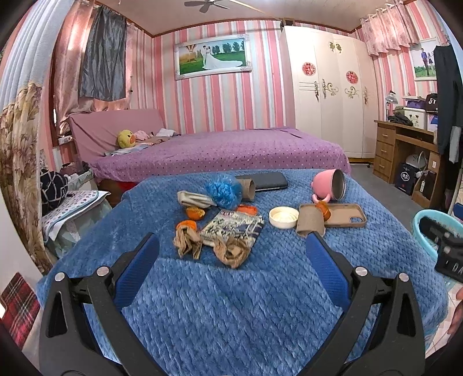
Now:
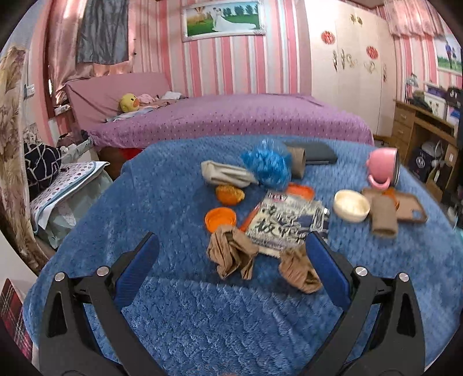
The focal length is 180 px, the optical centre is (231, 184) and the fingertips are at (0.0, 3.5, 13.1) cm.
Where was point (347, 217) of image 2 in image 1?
[279, 224]
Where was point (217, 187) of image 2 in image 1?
[187, 208]
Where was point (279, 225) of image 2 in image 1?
[222, 229]
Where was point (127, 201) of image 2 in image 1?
[126, 218]
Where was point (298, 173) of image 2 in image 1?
[247, 197]
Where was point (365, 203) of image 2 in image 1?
[295, 214]
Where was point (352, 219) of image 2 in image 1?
[282, 226]
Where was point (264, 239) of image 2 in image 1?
[210, 237]
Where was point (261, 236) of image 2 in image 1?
[208, 235]
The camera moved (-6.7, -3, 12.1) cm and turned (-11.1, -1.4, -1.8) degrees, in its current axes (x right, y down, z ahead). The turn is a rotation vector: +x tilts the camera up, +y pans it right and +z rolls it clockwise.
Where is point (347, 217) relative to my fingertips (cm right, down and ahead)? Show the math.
Same point in image 1: (279, 224)
Lens distortion: too large to triangulate
Depth by eye ≈ 20.5 cm
Right of the camera ≈ 15.8 cm
Down from the camera ≈ 4.5 cm
Offset = (right, down, depth) − fingertips = (15.8, 4.5, 20.5) − (0.0, 3.5, 13.1) = (15.8, 1.0, 7.4) cm
Between the fingers? no
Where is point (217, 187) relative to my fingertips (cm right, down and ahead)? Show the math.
Same point in image 1: (187, 208)
Lens distortion: too large to triangulate
Depth by eye ≈ 26.7 cm
Right of the camera ≈ -2.1 cm
Down from the camera ≈ 0.6 cm
Offset = (right, down, depth) − fingertips = (-2.1, 0.6, 26.7) − (0.0, 3.5, 13.1) = (-2.1, -2.9, 13.6) cm
Between the fingers? no
